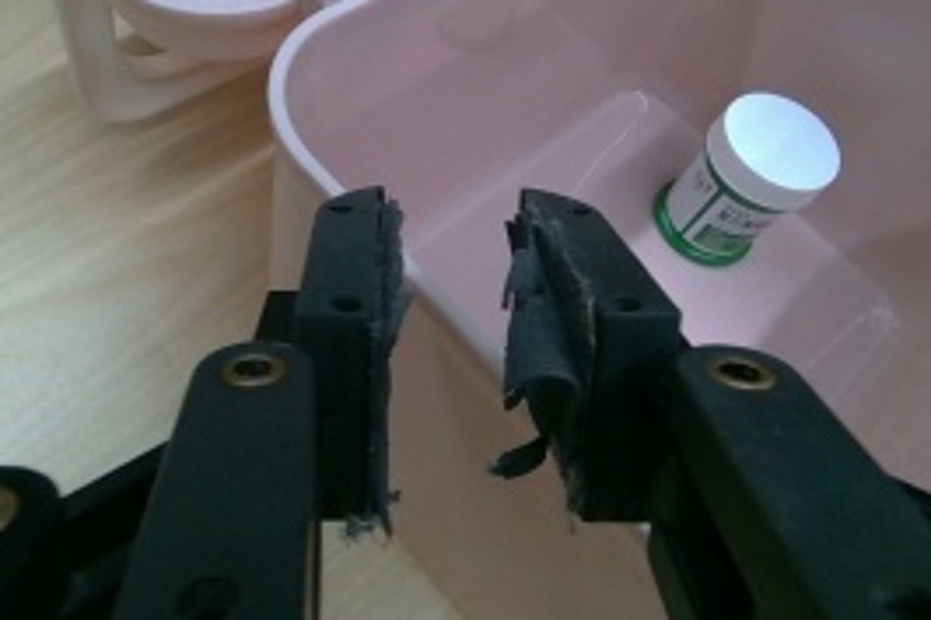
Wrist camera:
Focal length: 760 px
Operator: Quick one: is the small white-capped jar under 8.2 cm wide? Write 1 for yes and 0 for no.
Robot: 1
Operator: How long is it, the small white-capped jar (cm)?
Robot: 6.6
